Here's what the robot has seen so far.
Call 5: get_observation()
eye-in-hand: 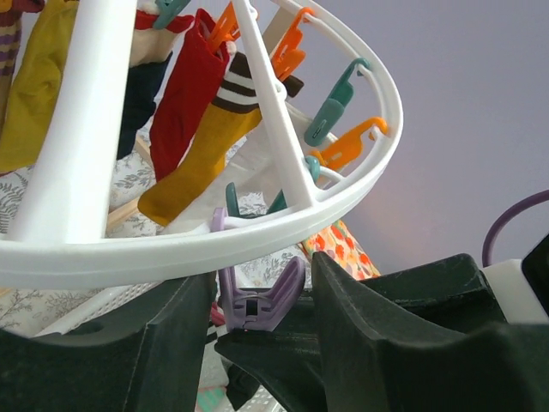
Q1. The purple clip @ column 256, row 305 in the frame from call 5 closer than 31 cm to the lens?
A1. yep

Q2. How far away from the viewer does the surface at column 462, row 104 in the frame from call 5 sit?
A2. 69.3 cm

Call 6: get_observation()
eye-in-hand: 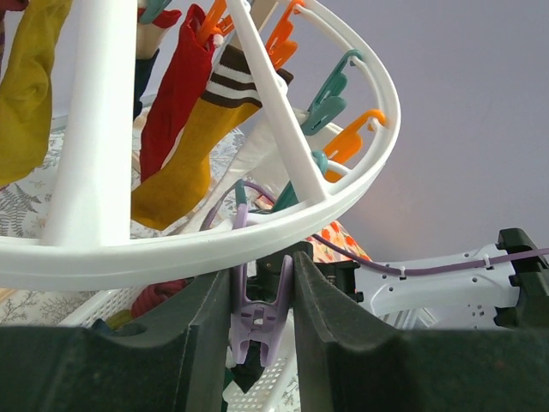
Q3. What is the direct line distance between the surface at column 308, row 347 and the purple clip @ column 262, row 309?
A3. 5.1 cm

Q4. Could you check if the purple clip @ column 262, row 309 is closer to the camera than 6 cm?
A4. nope

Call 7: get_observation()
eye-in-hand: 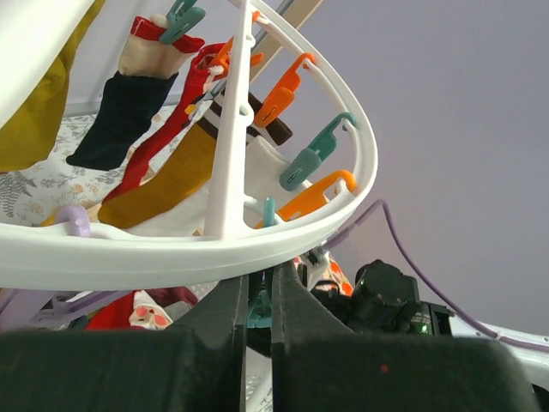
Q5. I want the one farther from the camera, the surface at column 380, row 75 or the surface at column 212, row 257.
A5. the surface at column 380, row 75

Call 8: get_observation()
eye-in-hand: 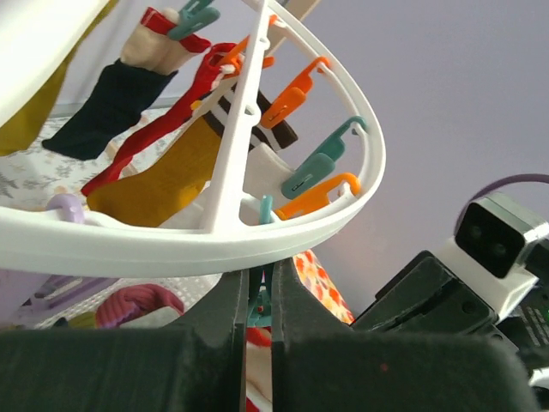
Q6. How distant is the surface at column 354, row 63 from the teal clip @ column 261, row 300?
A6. 76.4 cm

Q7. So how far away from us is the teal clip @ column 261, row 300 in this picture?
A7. 12.9 cm

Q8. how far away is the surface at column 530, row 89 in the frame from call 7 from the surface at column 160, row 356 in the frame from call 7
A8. 80.4 cm

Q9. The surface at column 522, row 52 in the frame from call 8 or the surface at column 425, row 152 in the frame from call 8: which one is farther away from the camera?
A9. the surface at column 425, row 152 in the frame from call 8

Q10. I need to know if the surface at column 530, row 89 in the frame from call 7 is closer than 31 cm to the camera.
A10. nope

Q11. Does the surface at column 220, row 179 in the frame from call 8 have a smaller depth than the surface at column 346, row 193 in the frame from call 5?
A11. yep

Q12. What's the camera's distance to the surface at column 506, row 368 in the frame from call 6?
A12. 3.2 cm

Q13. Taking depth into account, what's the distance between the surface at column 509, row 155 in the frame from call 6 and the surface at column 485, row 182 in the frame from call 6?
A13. 6.8 cm

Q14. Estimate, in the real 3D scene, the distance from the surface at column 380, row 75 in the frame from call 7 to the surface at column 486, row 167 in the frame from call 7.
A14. 28.4 cm

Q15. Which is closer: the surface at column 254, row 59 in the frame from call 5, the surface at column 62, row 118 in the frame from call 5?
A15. the surface at column 62, row 118 in the frame from call 5

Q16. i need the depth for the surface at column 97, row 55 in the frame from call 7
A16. 59.8 cm

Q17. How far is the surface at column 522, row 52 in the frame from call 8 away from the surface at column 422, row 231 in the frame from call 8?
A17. 38.4 cm

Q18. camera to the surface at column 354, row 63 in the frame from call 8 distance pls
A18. 79.1 cm

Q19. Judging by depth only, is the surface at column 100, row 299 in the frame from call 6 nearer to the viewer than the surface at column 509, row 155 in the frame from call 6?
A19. yep

